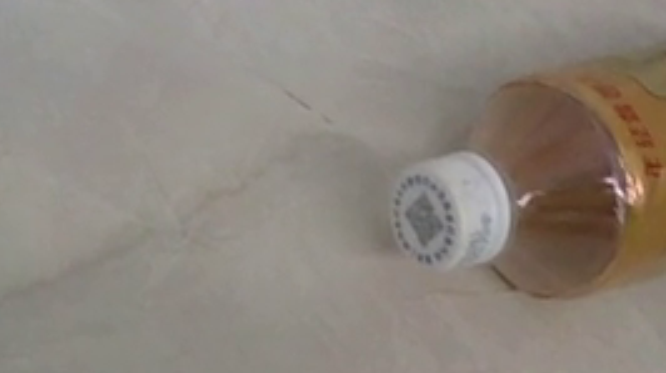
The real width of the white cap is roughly 3.3cm.
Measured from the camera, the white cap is 24.9cm away.
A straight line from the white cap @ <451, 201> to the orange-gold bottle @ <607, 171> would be 4.4cm long.
